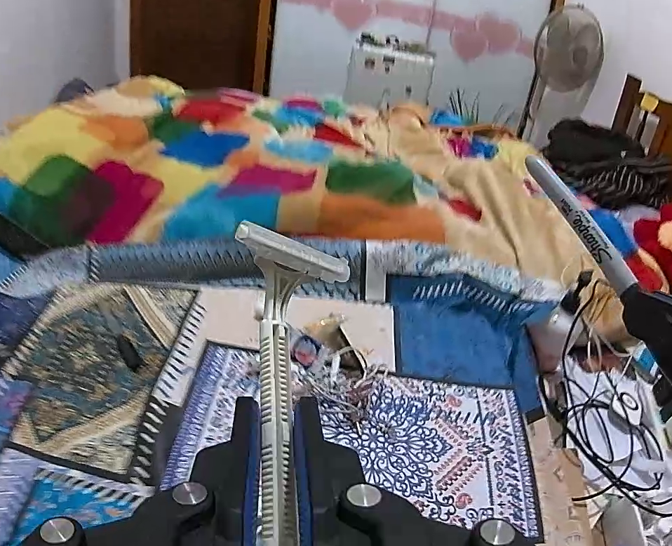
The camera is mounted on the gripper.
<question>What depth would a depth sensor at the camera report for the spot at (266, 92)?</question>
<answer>204.2 cm.</answer>
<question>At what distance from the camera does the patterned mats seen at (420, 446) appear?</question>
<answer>35.3 cm.</answer>
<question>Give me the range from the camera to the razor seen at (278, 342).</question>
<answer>13.8 cm.</answer>
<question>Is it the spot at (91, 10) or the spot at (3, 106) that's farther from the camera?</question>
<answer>The spot at (91, 10).</answer>
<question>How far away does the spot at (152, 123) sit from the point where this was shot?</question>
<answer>76.5 cm.</answer>
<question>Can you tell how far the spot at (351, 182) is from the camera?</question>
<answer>62.4 cm.</answer>
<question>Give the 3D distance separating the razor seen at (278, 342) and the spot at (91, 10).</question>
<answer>263.9 cm.</answer>
